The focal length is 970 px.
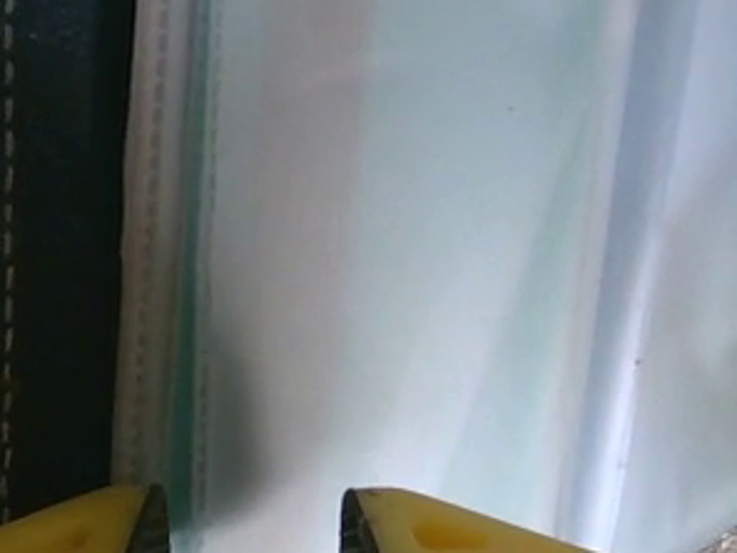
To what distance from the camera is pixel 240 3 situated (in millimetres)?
81

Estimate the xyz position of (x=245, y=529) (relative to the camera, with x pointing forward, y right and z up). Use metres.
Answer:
(0.102, -0.013, -0.026)

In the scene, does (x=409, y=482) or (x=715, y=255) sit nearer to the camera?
(x=409, y=482)

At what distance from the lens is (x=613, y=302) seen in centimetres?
13.4

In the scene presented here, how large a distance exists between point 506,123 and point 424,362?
2.8cm

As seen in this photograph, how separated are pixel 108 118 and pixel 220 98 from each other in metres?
0.011

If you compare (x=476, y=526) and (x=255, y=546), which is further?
(x=255, y=546)

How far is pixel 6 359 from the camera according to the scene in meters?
0.086

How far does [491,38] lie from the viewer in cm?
10.3

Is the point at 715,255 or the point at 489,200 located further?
the point at 715,255

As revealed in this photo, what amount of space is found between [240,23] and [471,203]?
0.124 ft

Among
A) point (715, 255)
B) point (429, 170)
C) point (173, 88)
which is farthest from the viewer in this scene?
point (715, 255)

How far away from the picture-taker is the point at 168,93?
0.082 meters

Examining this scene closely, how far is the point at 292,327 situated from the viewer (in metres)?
0.097

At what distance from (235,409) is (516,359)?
42mm

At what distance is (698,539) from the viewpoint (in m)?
0.170

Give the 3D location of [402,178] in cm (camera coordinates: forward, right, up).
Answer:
(10.0, 0.3, 1.0)

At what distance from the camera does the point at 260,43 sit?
0.274 ft

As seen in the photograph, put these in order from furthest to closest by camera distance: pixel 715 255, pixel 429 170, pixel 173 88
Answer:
pixel 715 255, pixel 429 170, pixel 173 88

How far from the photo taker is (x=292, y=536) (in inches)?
4.23

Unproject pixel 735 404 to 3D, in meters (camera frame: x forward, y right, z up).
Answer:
(0.162, 0.056, -0.019)
